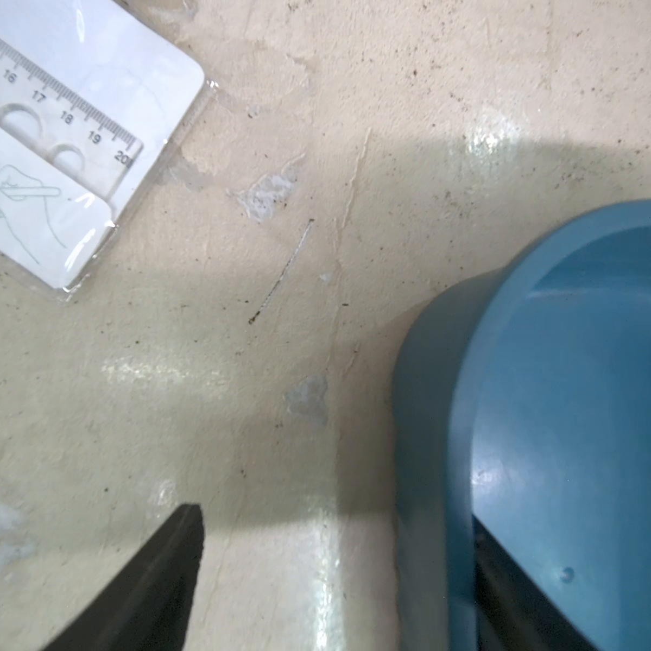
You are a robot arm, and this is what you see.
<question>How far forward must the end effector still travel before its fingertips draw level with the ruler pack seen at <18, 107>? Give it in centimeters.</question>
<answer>6.0 centimeters</answer>
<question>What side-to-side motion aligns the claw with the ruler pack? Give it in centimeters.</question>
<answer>Left by 9.3 centimeters</answer>
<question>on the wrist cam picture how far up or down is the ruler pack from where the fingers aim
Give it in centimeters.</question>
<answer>Up by 9.1 centimeters</answer>
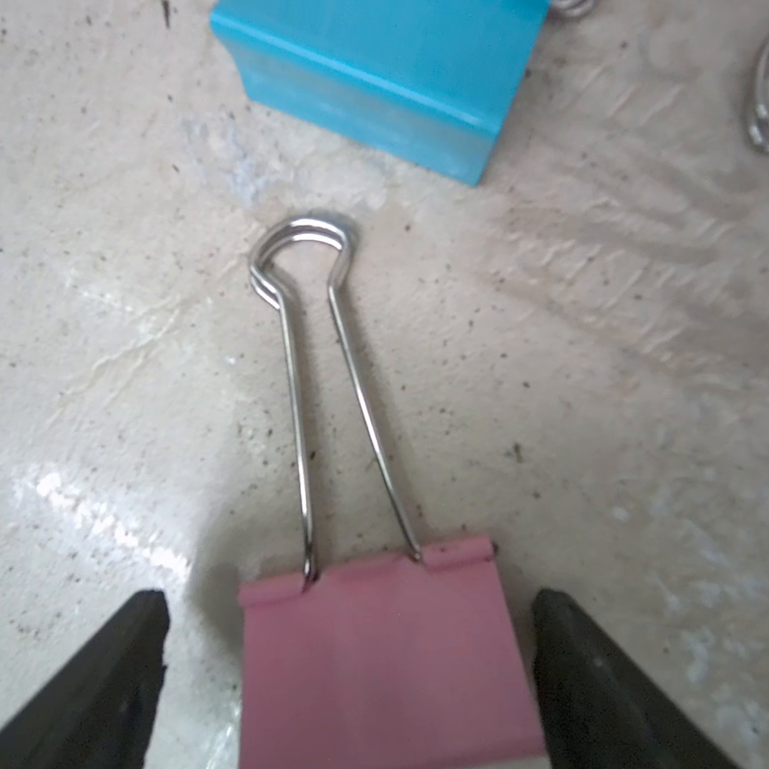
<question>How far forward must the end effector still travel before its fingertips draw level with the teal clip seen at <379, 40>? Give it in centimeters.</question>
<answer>3.1 centimeters</answer>
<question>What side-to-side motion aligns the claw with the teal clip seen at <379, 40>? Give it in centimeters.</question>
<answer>Right by 0.4 centimeters</answer>
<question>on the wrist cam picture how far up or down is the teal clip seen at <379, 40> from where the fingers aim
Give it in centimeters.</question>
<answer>Up by 9.3 centimeters</answer>
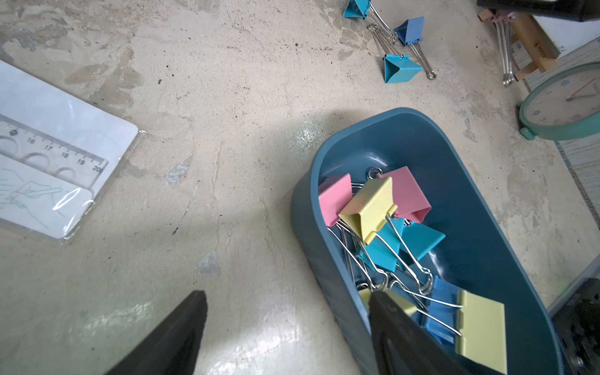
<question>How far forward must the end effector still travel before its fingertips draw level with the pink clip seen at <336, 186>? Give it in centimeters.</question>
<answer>9.5 centimeters</answer>
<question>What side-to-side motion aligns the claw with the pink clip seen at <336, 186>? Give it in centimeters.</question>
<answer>Right by 3.6 centimeters</answer>
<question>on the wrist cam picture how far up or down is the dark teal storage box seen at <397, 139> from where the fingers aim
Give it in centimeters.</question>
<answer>Up by 2.9 centimeters</answer>
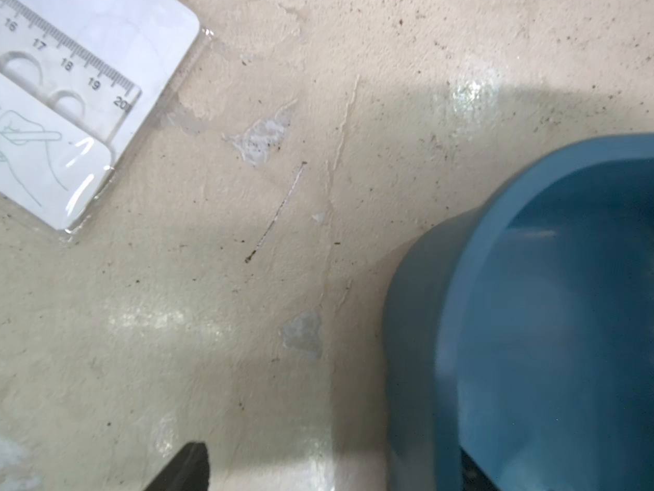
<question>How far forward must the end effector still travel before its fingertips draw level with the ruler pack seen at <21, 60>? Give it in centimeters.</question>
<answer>5.9 centimeters</answer>
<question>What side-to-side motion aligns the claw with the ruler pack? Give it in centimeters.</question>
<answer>Left by 9.4 centimeters</answer>
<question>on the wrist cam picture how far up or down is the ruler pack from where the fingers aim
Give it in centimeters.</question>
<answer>Up by 9.2 centimeters</answer>
